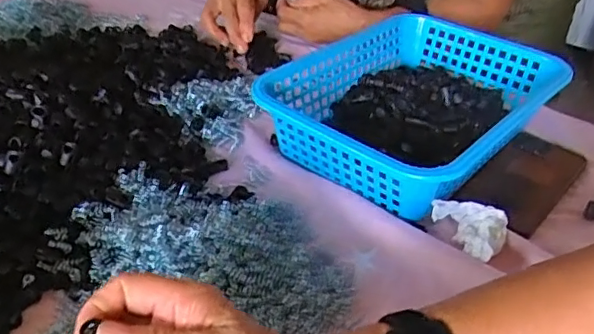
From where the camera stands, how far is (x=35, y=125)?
48.2 centimetres

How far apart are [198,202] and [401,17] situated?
0.37 m

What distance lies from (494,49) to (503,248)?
0.28 meters

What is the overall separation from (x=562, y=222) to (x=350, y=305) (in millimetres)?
230

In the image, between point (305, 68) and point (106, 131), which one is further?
point (305, 68)

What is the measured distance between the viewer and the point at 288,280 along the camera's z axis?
420 mm

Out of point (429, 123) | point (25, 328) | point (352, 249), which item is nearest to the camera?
point (25, 328)

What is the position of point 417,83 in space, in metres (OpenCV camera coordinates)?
(0.132, -0.092, 0.614)

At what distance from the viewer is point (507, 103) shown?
0.64 m

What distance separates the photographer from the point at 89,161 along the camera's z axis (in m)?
0.49

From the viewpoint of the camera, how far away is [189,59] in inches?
26.94

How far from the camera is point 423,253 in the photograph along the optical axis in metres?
0.46

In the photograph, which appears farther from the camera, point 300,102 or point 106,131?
point 300,102

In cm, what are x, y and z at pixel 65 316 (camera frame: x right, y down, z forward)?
(-16.6, 10.7, 40.5)

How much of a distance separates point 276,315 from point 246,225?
85 millimetres

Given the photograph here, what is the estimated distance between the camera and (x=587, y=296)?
312mm

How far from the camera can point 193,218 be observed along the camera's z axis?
1.533ft

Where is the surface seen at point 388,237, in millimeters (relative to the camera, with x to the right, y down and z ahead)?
(78, 60, 477)

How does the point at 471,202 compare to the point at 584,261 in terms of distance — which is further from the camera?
the point at 471,202

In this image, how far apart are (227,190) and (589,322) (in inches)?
12.46

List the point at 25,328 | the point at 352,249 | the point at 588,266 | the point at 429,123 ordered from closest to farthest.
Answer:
1. the point at 588,266
2. the point at 25,328
3. the point at 352,249
4. the point at 429,123

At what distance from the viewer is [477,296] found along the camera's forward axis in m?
0.32

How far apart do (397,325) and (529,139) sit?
367 millimetres
